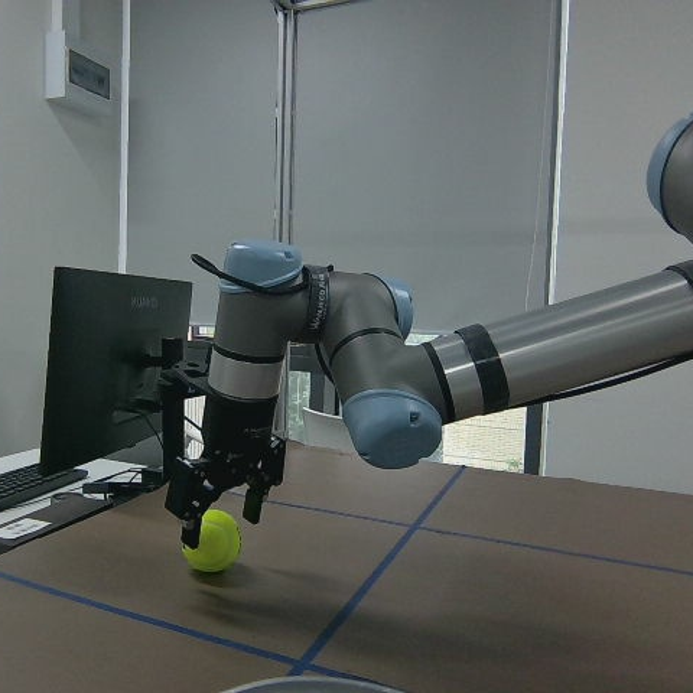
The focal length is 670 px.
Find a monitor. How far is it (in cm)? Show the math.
Position in the image: (110, 318)
Edges: (109, 454), (123, 275)
Size in the image = √((123 − 109)² + (454 − 275)²) = 180 px
Actual size ≈ 30.9 cm
Distance from the camera = focal length × actual size / size in the image = 670 × 30.9 / 180 = 115.0 cm
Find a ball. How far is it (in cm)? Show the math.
Position in the image: (217, 552)
Edges: (197, 571), (233, 517)
Size in the image = √((233 − 197)² + (571 − 517)²) = 65 px
Actual size ≈ 6.9 cm
Distance from the camera = focal length × actual size / size in the image = 670 × 6.9 / 65 = 71.1 cm
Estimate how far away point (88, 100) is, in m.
2.566
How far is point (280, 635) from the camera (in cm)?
60.7
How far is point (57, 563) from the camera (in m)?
0.752
